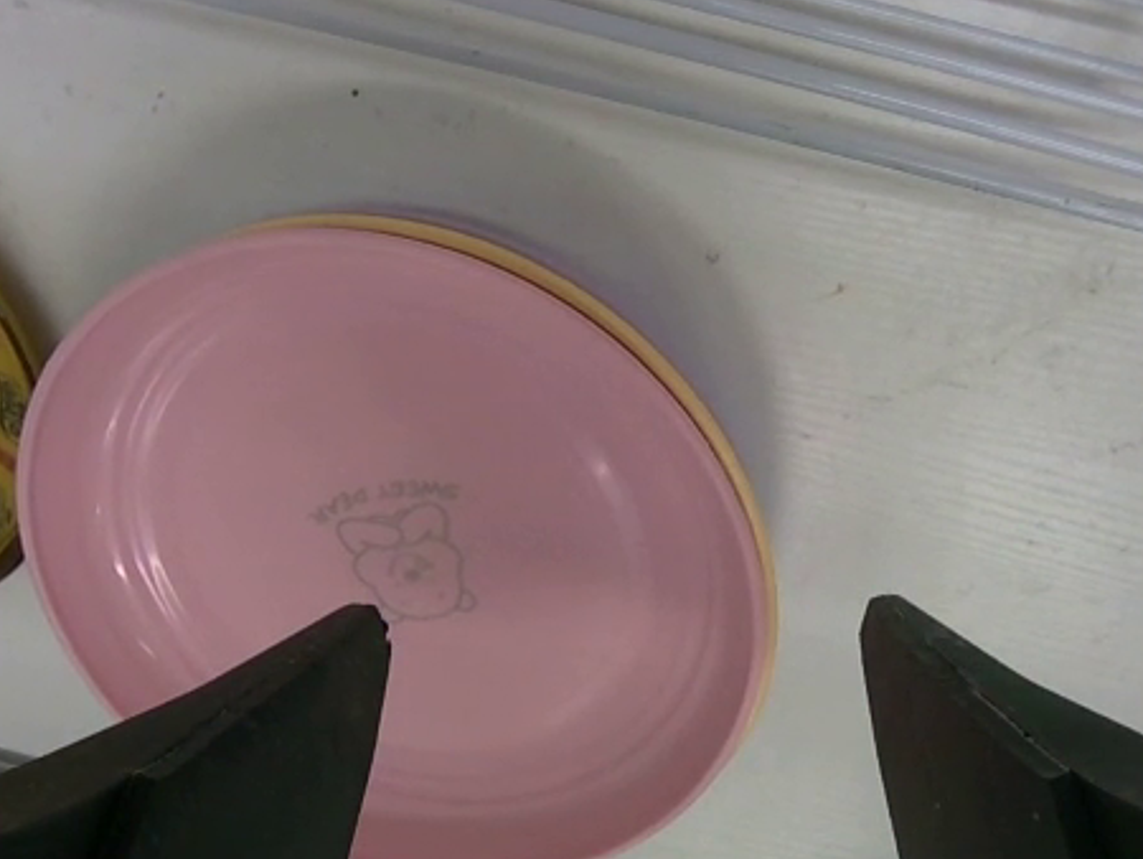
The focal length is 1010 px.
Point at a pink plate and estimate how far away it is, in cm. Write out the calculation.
Pixel: (306, 420)
Edge pixels: (71, 334), (727, 756)
Span in the image = √((727 - 71)² + (756 - 334)²) = 780 px
Actual span ≈ 19.1 cm
Distance = focal length · actual span / span in the image = 1010 · 19.1 / 780 = 24.7 cm
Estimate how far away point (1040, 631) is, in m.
0.289
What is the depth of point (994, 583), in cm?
28.3
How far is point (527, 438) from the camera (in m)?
0.247
